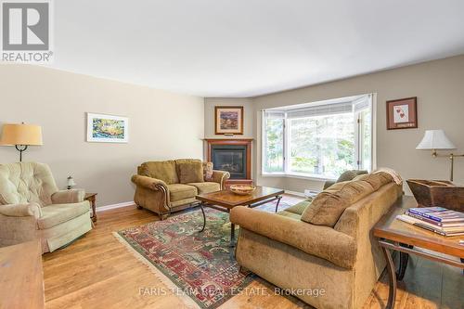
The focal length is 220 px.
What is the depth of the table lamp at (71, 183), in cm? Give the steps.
Endpoints: (71, 175), (70, 189)
True size ≈ 21.6 cm
Size in pixels = √((71 − 70)² + (189 − 175)²) = 14 px
Depth = focal length × true size / size in pixels = 220 × 21.6 / 14 = 339.4 cm
